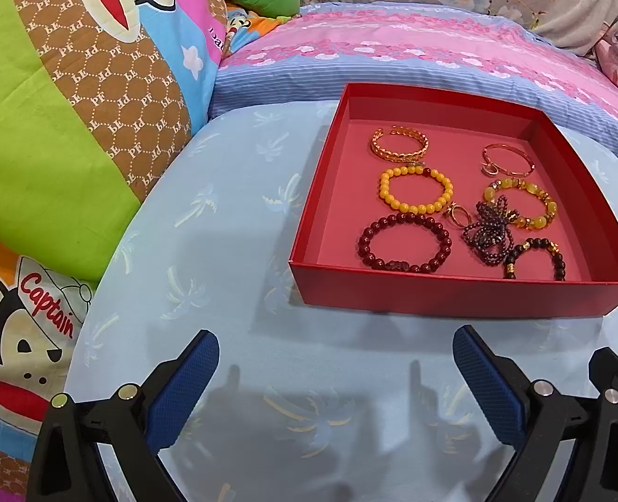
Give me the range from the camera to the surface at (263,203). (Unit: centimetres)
Approximately 24.6 centimetres.
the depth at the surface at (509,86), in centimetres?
Approximately 30.8 centimetres.
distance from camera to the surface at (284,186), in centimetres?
Approximately 25.5 centimetres.
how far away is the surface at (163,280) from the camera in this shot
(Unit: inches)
Approximately 8.3 inches.
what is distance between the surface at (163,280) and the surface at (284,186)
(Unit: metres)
Approximately 0.133 metres.
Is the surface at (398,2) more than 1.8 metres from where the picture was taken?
Nope.
